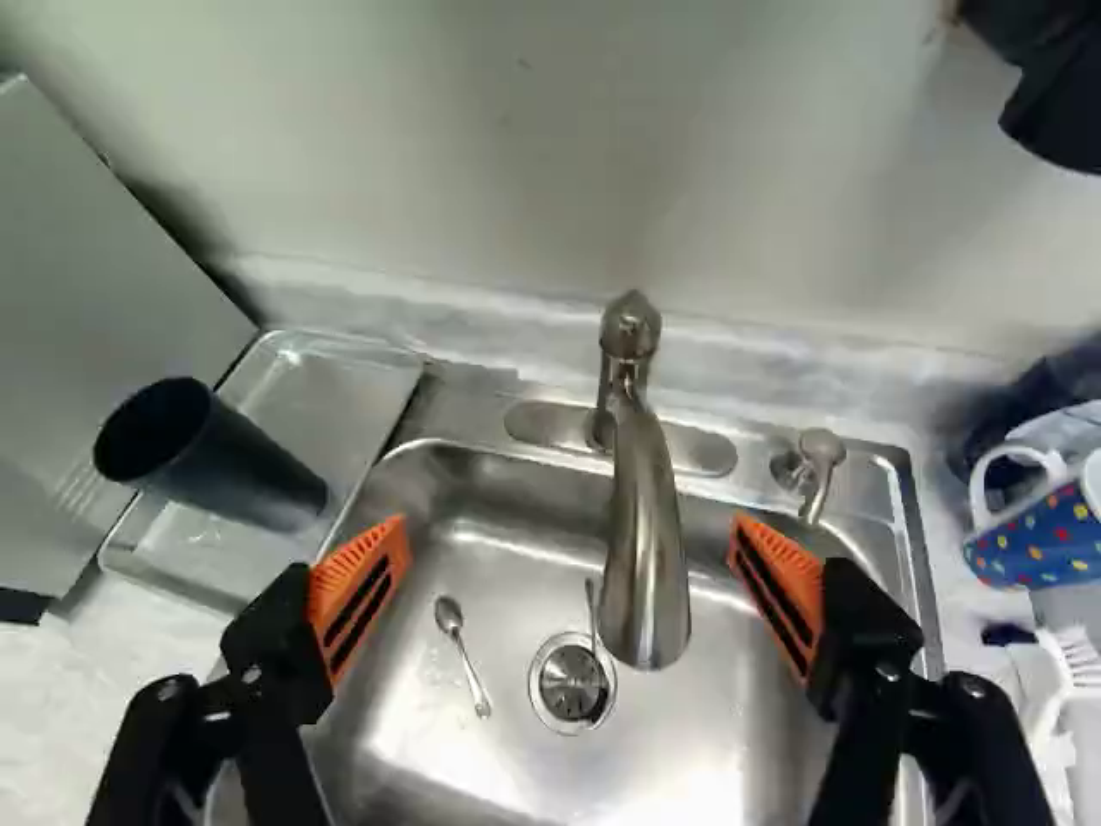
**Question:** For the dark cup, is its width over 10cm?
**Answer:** No.

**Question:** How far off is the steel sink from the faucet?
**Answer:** 45.6cm.

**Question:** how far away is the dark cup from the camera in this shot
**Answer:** 30.4cm.

